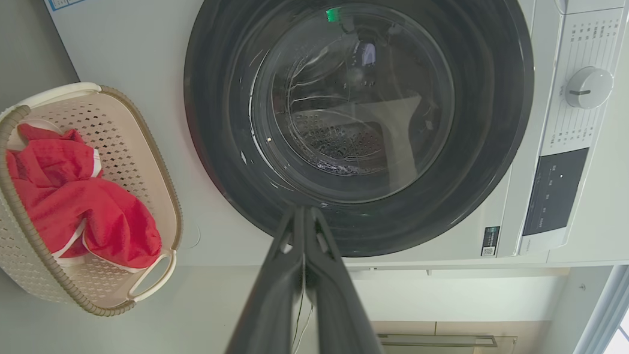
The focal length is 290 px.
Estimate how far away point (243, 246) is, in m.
0.553
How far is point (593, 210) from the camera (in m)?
0.464
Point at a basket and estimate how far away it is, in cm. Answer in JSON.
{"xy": [84, 107], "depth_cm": 37.7}
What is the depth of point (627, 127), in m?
0.395
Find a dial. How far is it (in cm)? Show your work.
Position in the image: (591, 83)
Opposite edges: (567, 84), (611, 91)
Apparent size = √((611 - 567)² + (91 - 84)²) = 45 px
Real size ≈ 5.3 cm
Distance = focal length × real size / apparent size = 290 × 5.3 / 45 = 34.2 cm
